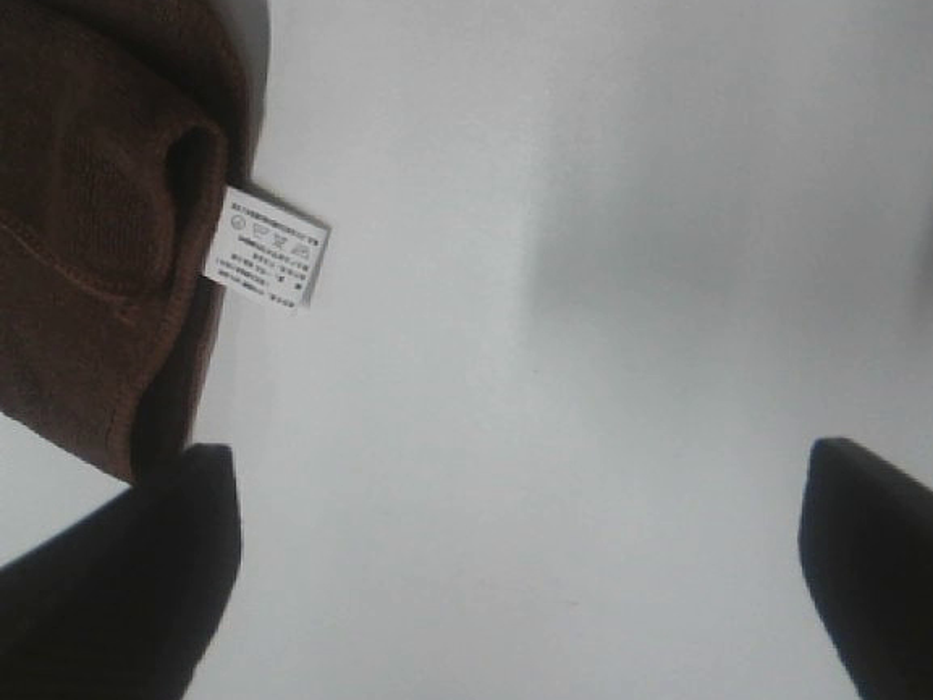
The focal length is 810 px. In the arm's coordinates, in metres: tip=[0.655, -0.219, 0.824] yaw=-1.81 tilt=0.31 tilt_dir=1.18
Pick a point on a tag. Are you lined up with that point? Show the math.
Tag: pixel (264, 254)
Where the gripper would land: (613, 322)
Error right in the picture ≈ -0.092 m
Error up in the picture ≈ 0.010 m
Picture right, in the arm's axes = (cos(yaw), sin(yaw)) = (cos(-1.81), sin(-1.81)) = (-0.237, -0.972)
Picture up, in the arm's axes = (-sin(yaw), cos(yaw)) = (0.972, -0.237)
Move = error right · picture right + error up · picture up = -0.092 · (-0.237, -0.972) + 0.010 · (0.972, -0.237) = (0.032, 0.087) m
New position = tip + move = (0.655, -0.219) + (0.032, 0.087) = (0.687, -0.132) m
Length of the move = √(0.032² + 0.087²) = 0.093 m
Lined up (within 0.02 m)? 0.093 ≥ 0.02, so no
